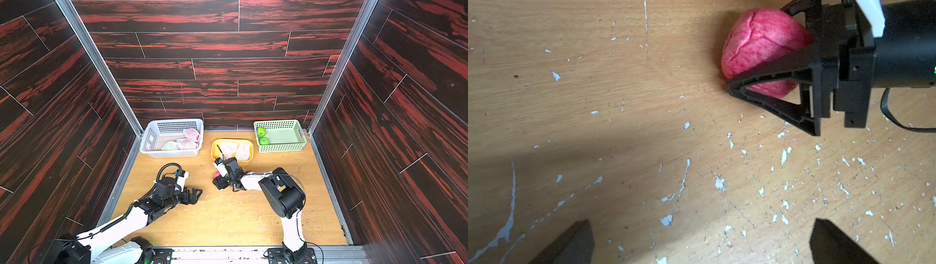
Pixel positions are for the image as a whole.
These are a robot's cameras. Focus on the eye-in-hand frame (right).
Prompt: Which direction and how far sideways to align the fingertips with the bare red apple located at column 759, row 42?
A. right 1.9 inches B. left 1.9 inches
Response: A. right 1.9 inches

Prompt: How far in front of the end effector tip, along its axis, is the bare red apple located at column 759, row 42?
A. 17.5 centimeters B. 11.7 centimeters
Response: B. 11.7 centimeters

